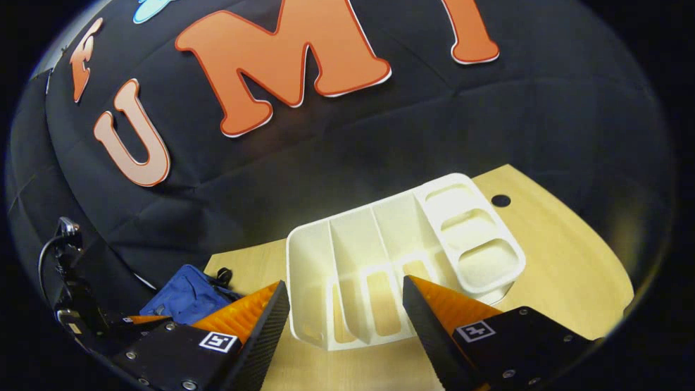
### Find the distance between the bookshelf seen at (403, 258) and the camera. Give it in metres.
about 0.459 metres

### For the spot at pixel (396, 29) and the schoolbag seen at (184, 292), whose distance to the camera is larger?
the schoolbag seen at (184, 292)

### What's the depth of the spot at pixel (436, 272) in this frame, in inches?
about 16.0 inches

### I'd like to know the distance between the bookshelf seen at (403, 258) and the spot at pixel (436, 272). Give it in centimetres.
about 8.5 centimetres

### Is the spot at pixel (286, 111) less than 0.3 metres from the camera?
no

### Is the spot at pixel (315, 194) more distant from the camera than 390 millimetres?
yes

